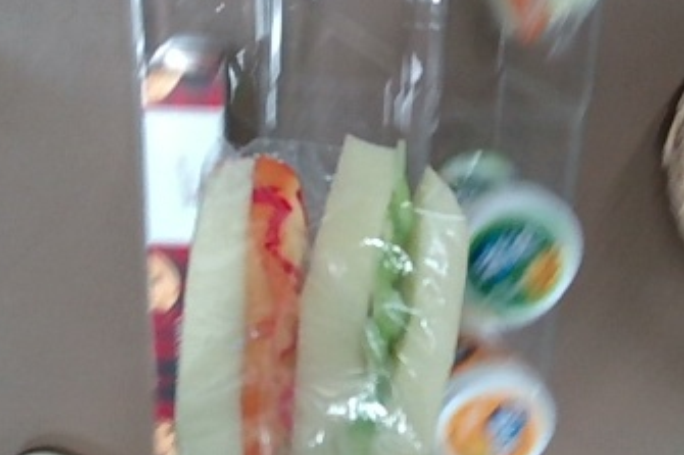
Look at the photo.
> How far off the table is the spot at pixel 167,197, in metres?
0.112
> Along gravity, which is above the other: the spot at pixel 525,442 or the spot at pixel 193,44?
spot at pixel 525,442
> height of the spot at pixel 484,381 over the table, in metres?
0.230
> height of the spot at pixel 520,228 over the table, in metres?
0.233
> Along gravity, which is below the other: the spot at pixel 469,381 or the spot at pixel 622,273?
spot at pixel 622,273
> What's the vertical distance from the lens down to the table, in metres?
0.526
